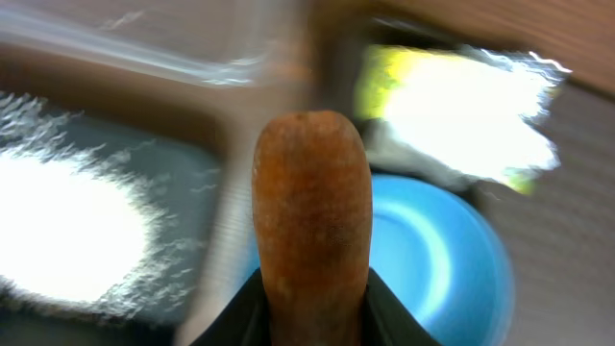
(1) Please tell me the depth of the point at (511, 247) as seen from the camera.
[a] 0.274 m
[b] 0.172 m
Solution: a
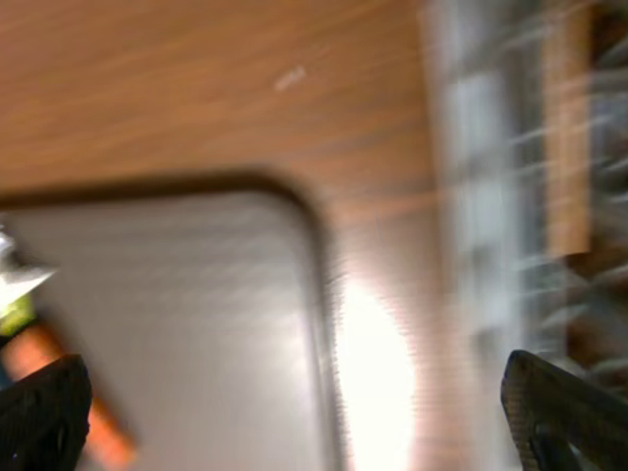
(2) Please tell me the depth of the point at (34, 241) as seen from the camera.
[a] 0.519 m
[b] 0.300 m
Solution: b
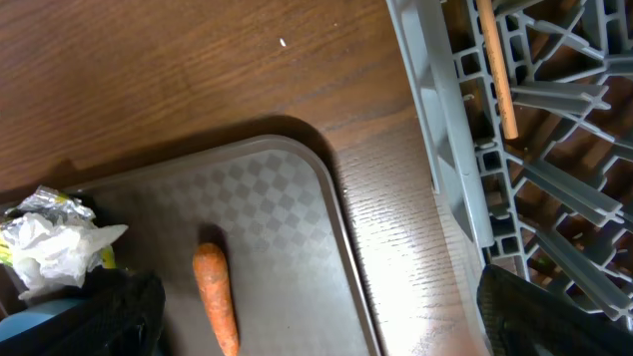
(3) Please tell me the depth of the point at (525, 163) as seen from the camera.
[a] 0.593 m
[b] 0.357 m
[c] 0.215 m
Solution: c
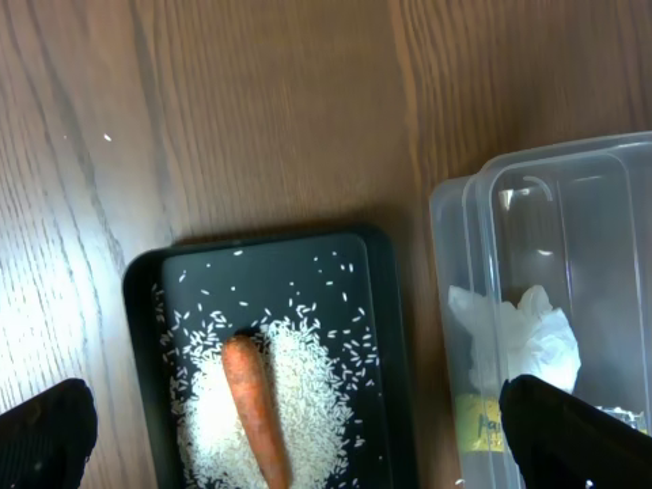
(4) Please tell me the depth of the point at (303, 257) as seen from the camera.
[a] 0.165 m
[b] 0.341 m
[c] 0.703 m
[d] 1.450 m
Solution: b
